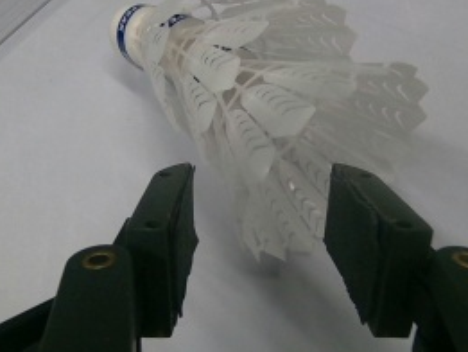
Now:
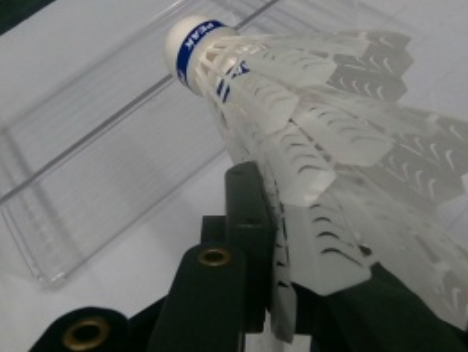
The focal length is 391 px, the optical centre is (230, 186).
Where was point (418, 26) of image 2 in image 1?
out of view
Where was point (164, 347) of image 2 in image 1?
on the gripper
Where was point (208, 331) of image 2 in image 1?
on the gripper
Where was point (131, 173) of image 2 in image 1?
out of view
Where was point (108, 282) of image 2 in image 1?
out of view
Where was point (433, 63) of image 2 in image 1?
out of view
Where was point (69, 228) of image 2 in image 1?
out of view
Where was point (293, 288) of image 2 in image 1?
on the gripper
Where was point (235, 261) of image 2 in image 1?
on the gripper
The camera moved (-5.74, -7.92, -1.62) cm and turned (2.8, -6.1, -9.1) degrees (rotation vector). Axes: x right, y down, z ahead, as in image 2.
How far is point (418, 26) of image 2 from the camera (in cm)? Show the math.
Match in image 1: out of view, so can't triangulate
Estimated depth ≈ 26.6 cm
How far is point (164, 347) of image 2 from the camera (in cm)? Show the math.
Match in image 1: it moves with the camera, so can't triangulate
Estimated depth ≈ 5.3 cm
